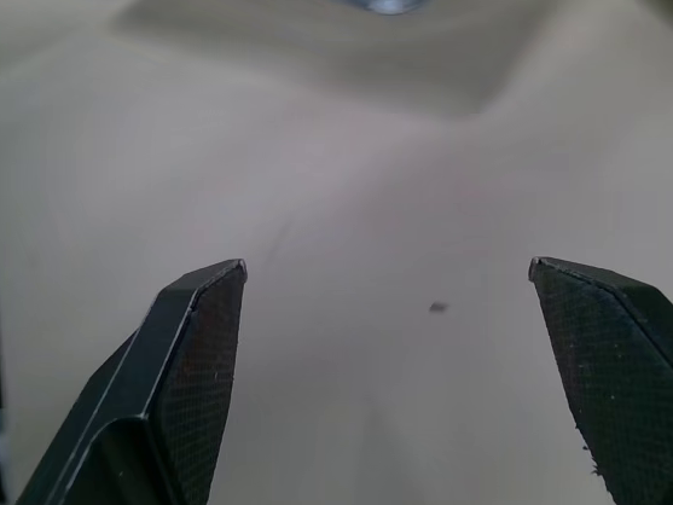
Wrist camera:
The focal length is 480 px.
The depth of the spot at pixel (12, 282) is 202 mm.
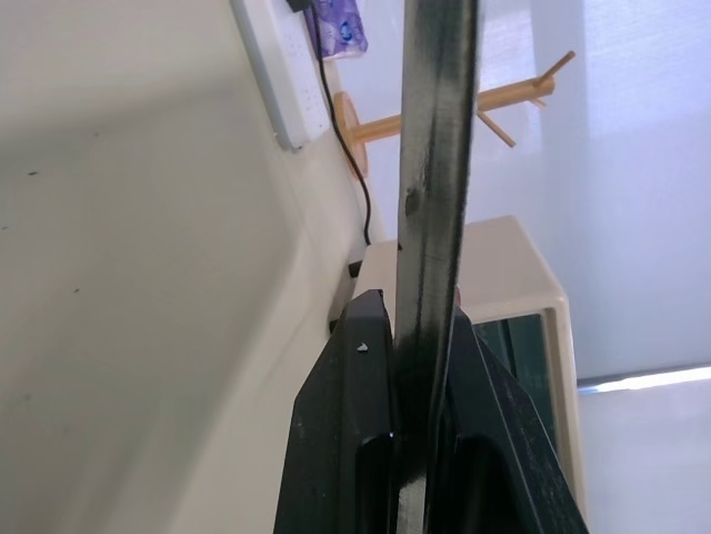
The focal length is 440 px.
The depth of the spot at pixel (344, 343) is 77 mm.
